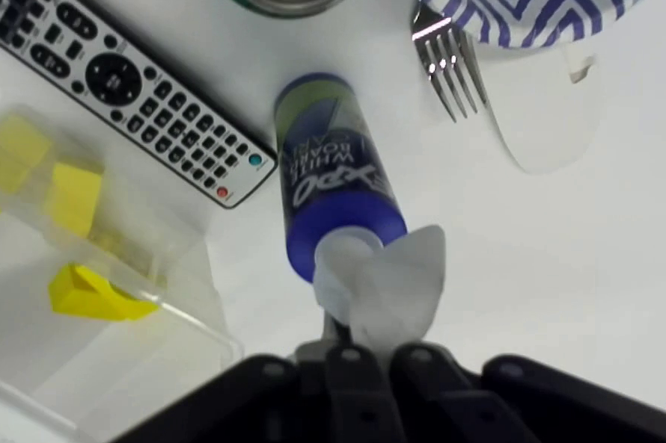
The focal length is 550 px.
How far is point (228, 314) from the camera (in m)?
0.435
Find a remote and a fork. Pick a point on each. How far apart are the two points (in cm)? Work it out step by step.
Remote: pixel (59, 34), depth ≈ 28.1 cm
Fork: pixel (442, 43), depth ≈ 29.7 cm
Difference in the image plane ≈ 20.2 cm
Depth difference = 29.7 - 28.1 = 1.6 cm
Distance = sqrt(difference in the image plane^2 + depth difference^2) = sqrt(20.2^2 + 1.6^2) = 20.3 cm
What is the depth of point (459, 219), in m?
0.381
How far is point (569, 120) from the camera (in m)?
0.333
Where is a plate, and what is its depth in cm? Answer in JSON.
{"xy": [508, 23], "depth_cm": 26.3}
